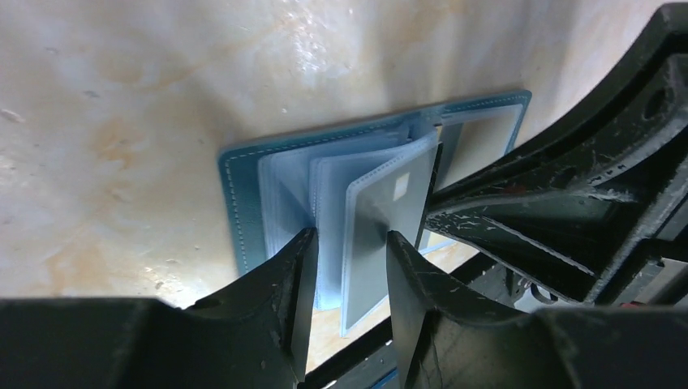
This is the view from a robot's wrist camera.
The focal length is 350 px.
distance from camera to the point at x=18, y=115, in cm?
around 8.6 cm
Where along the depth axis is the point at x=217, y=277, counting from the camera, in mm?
around 151 mm
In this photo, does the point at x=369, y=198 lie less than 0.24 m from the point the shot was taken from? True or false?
true
